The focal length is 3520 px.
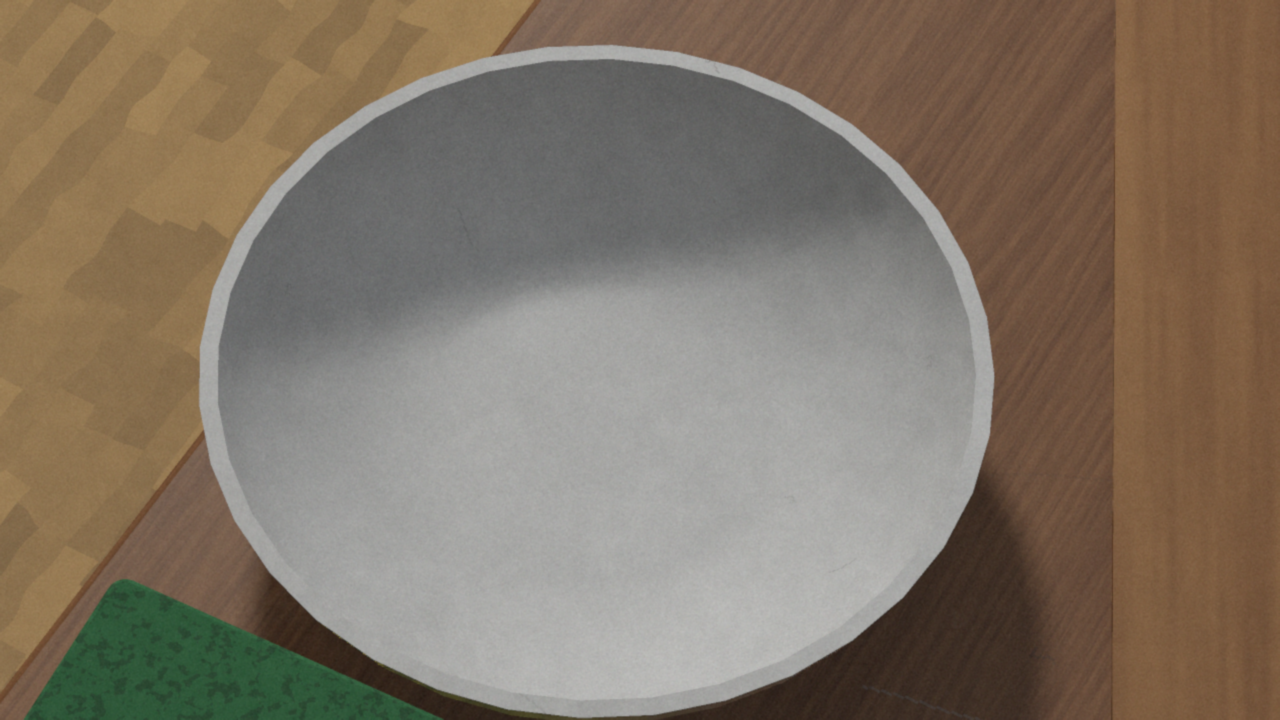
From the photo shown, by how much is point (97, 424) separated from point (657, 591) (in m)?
0.942

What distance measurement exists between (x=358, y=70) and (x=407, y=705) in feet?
3.549

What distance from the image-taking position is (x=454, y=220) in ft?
2.034

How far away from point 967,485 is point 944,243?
0.155 feet

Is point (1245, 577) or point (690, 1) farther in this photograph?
point (690, 1)

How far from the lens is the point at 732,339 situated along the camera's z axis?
2.024 ft

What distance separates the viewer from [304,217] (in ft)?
1.980

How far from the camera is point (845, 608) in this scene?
0.571 meters

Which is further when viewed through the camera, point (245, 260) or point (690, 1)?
point (690, 1)

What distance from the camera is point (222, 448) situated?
57.1 cm

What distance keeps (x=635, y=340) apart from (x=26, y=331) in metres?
0.948

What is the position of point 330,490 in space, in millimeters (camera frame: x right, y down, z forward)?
(-52, 22, 592)

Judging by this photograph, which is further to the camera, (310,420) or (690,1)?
(690,1)

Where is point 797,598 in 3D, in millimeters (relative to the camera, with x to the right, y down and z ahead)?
(26, 39, 582)

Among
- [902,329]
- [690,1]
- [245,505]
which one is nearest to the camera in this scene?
[245,505]

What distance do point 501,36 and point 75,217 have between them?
21.3 centimetres

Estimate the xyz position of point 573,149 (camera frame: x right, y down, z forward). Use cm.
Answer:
(-1.2, -3.7, 62.2)

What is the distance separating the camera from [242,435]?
1.907 ft

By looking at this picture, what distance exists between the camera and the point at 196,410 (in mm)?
1507

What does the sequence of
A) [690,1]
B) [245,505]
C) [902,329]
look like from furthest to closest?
[690,1] > [902,329] > [245,505]

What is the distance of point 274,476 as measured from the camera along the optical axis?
0.584 metres

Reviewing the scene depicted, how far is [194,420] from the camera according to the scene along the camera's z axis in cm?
150.4

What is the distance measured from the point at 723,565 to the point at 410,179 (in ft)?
0.290
